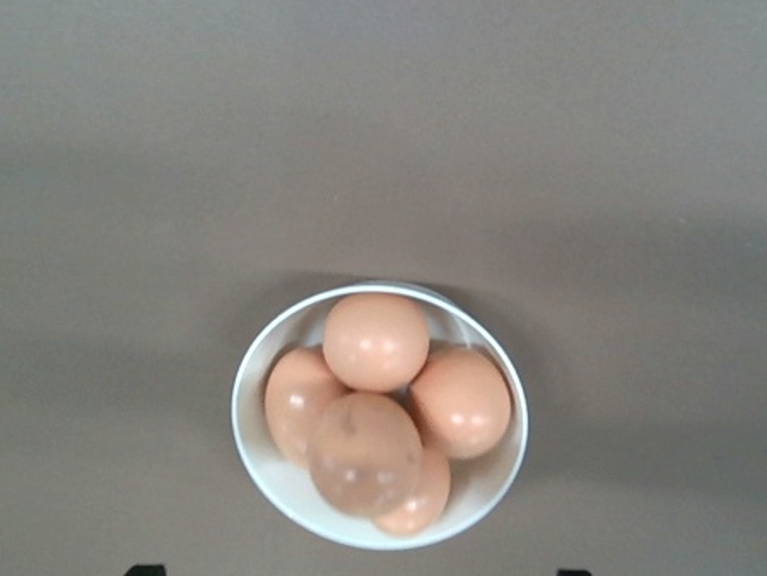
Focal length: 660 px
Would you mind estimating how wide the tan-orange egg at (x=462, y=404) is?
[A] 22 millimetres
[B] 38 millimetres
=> B
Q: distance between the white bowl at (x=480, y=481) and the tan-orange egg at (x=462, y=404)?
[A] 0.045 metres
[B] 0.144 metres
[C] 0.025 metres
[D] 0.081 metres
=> A
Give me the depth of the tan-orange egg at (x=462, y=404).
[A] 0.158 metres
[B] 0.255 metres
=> B
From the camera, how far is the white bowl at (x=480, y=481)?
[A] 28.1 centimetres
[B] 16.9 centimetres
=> A
